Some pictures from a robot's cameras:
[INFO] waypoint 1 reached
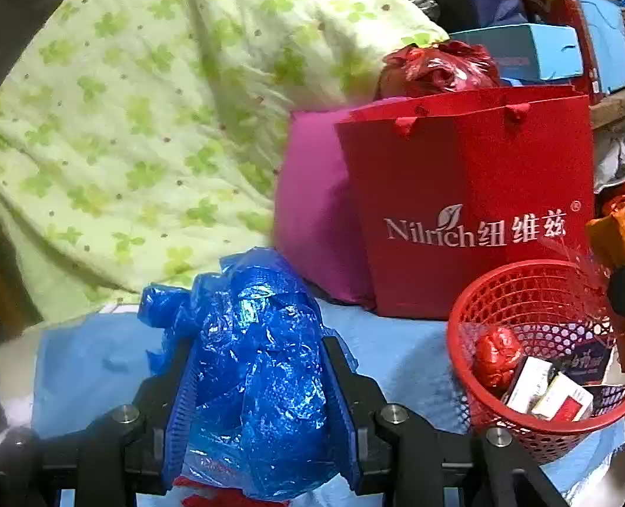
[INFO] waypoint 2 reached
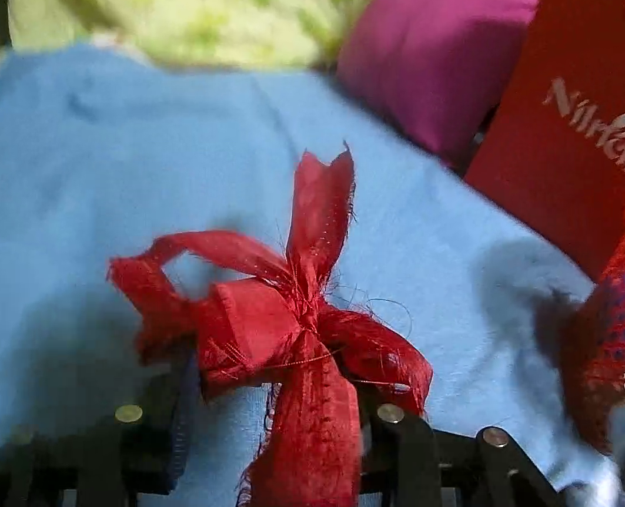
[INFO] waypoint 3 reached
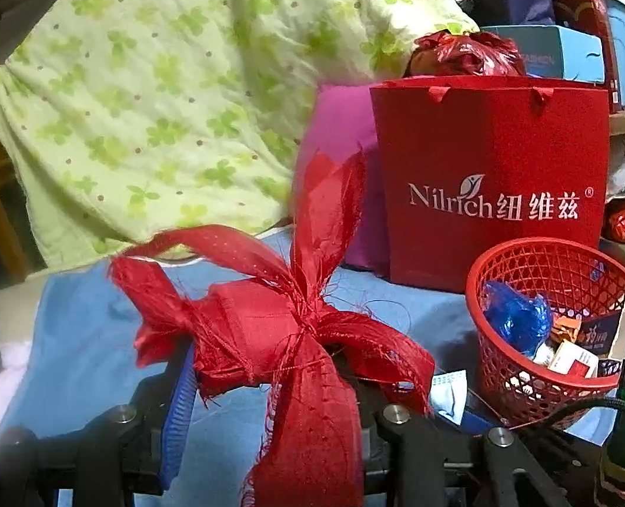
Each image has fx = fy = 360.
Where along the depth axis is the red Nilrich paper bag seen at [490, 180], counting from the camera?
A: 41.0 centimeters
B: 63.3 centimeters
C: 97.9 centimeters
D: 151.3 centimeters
A
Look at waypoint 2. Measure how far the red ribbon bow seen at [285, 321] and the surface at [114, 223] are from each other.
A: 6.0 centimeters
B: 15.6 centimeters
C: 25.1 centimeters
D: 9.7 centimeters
C
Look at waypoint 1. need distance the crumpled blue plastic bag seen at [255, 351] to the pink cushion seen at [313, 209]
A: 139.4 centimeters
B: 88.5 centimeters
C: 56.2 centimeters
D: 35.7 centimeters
C
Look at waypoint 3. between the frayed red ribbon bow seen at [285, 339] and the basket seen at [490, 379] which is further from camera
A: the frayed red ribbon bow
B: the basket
B
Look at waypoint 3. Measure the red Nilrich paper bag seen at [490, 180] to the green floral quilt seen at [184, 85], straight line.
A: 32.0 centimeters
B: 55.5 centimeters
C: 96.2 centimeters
C
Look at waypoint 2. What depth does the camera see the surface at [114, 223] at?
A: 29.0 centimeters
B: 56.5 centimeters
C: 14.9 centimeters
A
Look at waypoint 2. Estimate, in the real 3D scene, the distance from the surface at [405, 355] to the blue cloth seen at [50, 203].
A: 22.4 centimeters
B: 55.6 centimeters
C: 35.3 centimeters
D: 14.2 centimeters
C
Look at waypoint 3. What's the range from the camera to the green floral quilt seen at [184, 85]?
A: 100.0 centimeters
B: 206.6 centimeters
A
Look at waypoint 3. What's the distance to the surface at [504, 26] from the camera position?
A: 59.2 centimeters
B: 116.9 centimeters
A
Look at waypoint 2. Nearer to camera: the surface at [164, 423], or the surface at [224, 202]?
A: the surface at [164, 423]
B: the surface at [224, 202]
A
